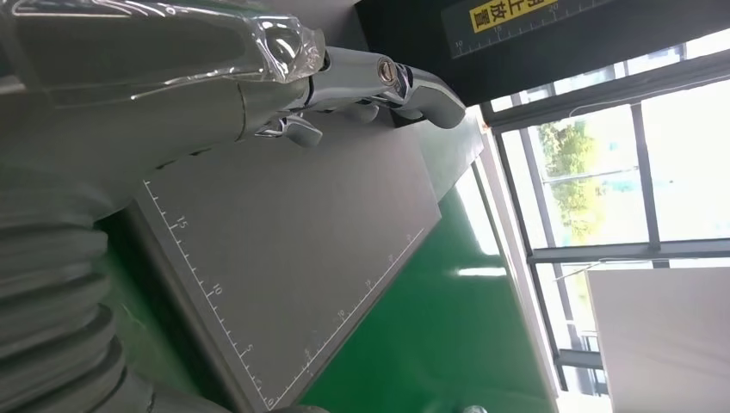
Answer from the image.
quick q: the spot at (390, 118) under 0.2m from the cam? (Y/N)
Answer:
N
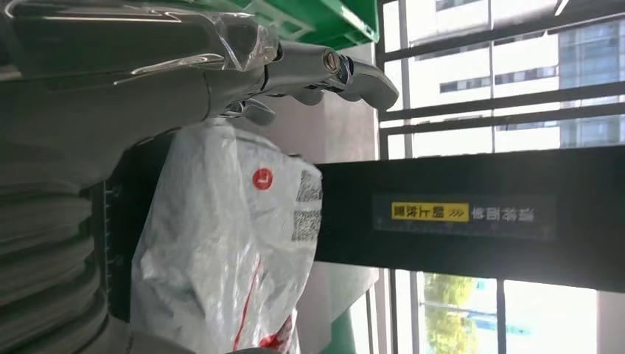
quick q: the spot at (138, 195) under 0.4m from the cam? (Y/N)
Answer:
Y
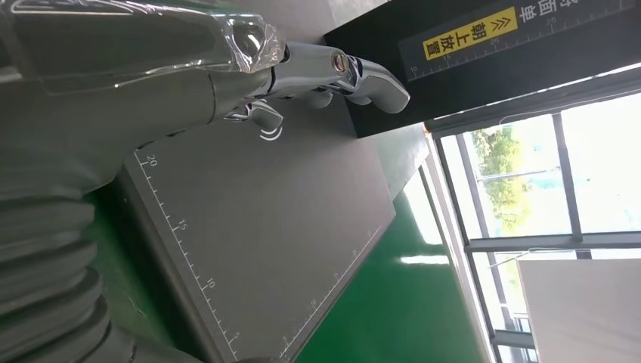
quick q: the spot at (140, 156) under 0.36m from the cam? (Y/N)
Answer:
Y
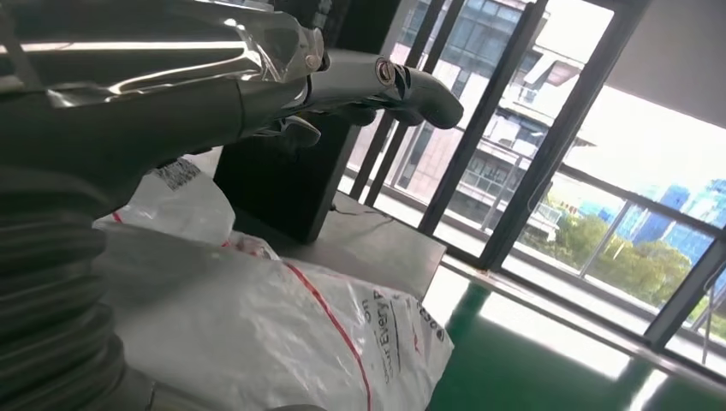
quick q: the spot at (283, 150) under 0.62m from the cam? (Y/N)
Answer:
Y
